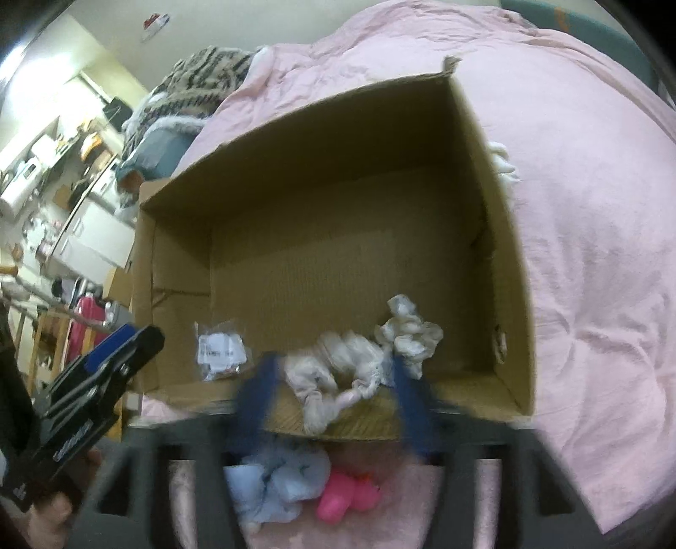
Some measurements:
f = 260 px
1. Which is nearer in depth, pixel [414, 436] or pixel [490, 418]?
Pixel [414, 436].
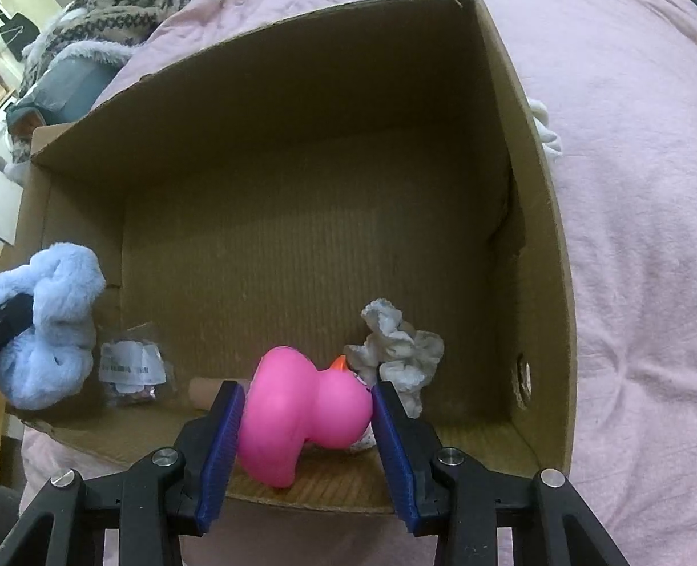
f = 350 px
2. Which is nearer in depth, pixel [546, 68] or pixel [371, 35]?
Pixel [371, 35].
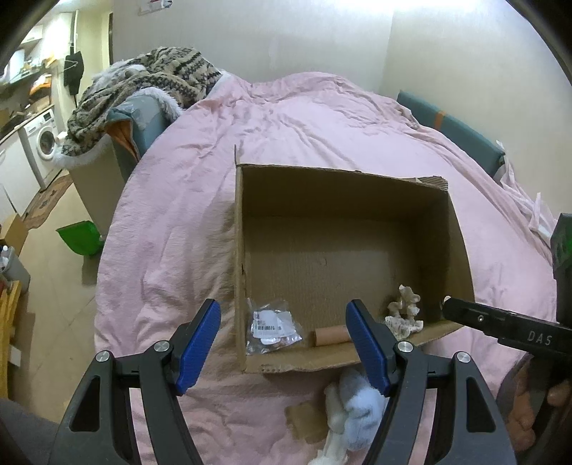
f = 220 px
3. Which is nearer in depth, pixel [128, 331] or pixel [286, 86]?
Pixel [128, 331].
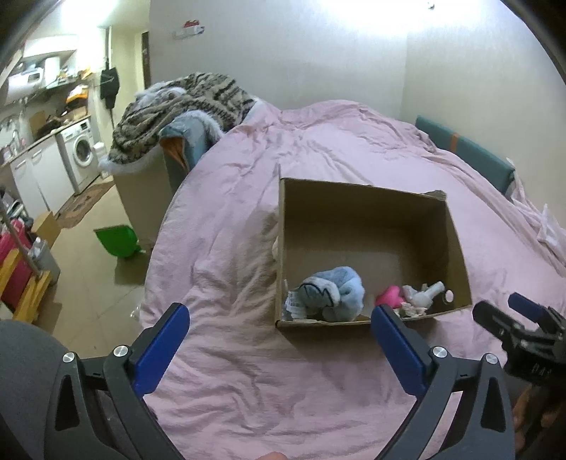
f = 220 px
4. Which is nearer in depth, pixel [411, 315] or pixel [220, 406]?
Pixel [220, 406].
